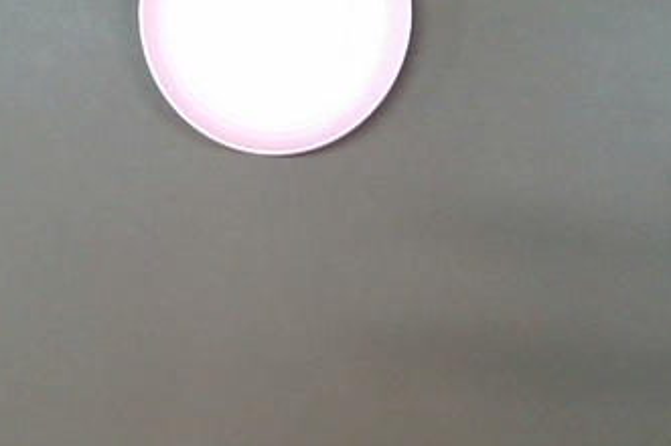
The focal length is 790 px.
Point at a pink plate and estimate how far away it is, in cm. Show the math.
Position in the image: (276, 7)
Edge pixels: (140, 12), (410, 12)
Apparent size = 410 - 140 = 270 px
True size ≈ 19.7 cm
Distance = focal length · true size / apparent size = 790 · 19.7 / 270 = 57.6 cm
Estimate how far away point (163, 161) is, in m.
0.621
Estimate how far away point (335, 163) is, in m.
0.614
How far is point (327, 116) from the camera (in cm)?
59.4
